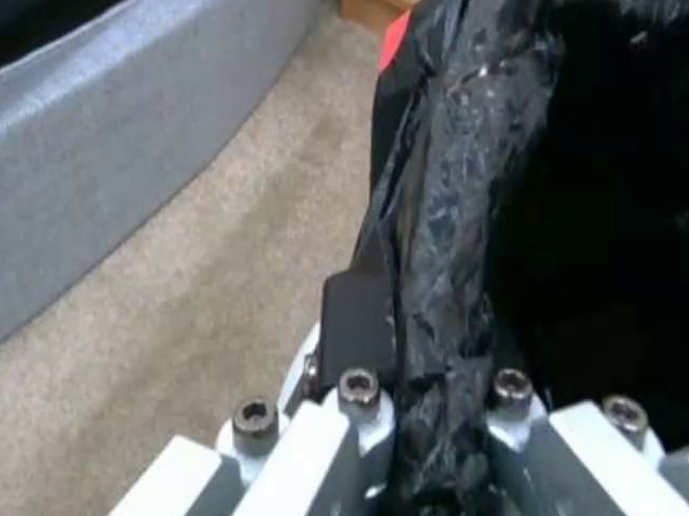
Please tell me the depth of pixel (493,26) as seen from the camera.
11 cm.
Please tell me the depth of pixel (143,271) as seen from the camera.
58 cm.
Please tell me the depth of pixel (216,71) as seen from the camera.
62 cm.
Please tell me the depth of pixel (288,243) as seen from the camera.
63 cm.
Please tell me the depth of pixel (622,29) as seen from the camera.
13 cm.
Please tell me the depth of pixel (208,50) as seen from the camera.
59 cm.
